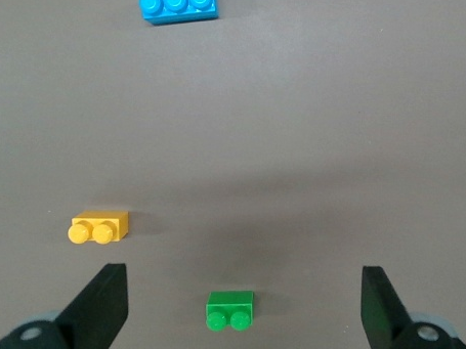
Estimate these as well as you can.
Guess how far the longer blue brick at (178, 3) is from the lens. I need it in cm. It's roughly 49.3 cm from the lens.
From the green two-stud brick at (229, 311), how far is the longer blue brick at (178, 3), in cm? I get 40.9 cm.
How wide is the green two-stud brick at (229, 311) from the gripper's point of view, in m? About 0.063 m across.
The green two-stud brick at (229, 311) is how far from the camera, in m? Roughly 0.532 m from the viewpoint.
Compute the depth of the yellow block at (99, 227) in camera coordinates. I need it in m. Around 0.511 m.
